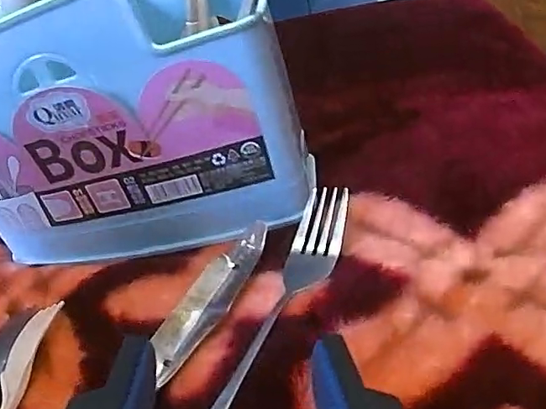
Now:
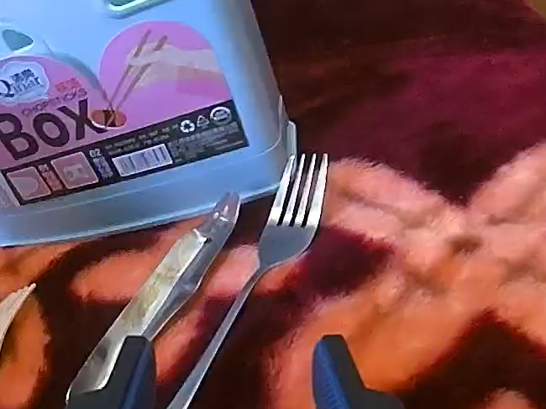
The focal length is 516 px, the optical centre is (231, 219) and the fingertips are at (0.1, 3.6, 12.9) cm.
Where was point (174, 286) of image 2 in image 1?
[205, 308]
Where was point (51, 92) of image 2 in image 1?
[91, 122]
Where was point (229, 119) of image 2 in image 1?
[258, 153]
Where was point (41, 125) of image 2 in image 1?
[79, 152]
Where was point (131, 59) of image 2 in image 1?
[170, 94]
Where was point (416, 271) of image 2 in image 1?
[429, 298]
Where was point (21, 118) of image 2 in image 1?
[59, 145]
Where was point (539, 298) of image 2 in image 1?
[540, 324]
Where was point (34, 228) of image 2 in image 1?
[64, 248]
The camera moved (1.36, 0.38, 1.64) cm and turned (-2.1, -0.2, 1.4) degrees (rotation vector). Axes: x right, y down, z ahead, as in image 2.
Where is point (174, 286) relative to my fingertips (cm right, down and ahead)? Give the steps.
In image 1: (205, 308)
Lens distortion: small
Corrected for the turn = (205, 308) rotated by (2.1, 0.2, -1.4) degrees = (209, 289)
Disparity in x = 209 − 174 = 35 px
Pixels from centre = 209 − 231 = -22 px
Depth = (focal length × move right − pixels from centre × move ahead) ÷ disparity = (516 × 1.36 − (-22) × 1.64) ÷ 35 = (701.76 − (-36.08)) ÷ 35 = 737.84 ÷ 35 = 21.1 cm
Right of the camera = (x − centre x) × depth ÷ focal length = (174 − 231) × 21.1 ÷ 516 = -2.3 cm
Down from the camera = (y − centre y) × depth ÷ focal length = (286 − 219) × 21.1 ÷ 516 = 2.7 cm
Offset = (right, down, depth) − fingertips = (-2.3, 2.7, 21.1) − (0.1, 3.6, 12.9) = (-2.4, -0.9, 8.2) cm
Between the fingers? no
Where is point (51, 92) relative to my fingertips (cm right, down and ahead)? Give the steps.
In image 1: (91, 122)
Lens distortion: too large to triangulate
Depth by eye ≈ 20.7 cm
Right of the camera ≈ -7.7 cm
Down from the camera ≈ -5.4 cm
Offset = (right, down, depth) − fingertips = (-7.7, -5.4, 20.7) − (0.1, 3.6, 12.9) = (-7.8, -9.0, 7.8) cm
Between the fingers? no
